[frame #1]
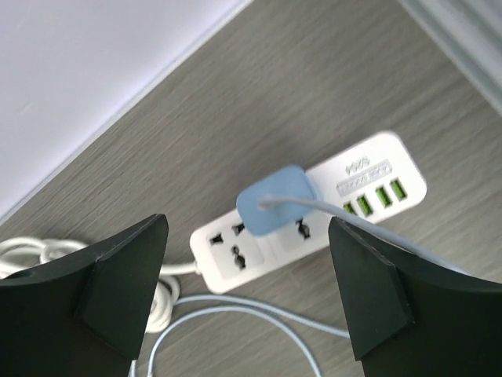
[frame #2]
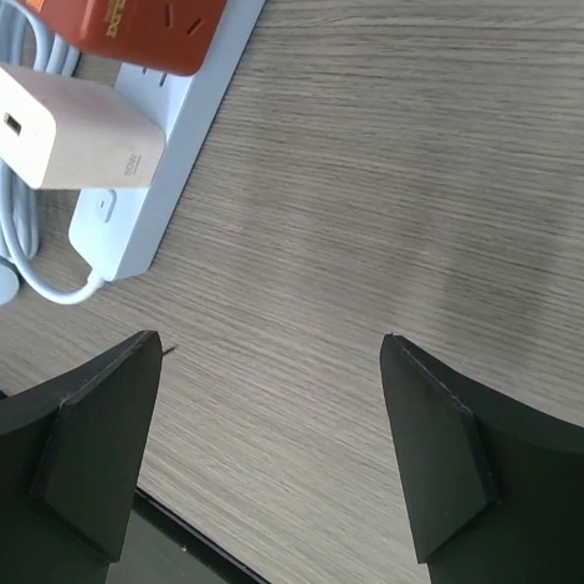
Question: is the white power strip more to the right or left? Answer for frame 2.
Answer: left

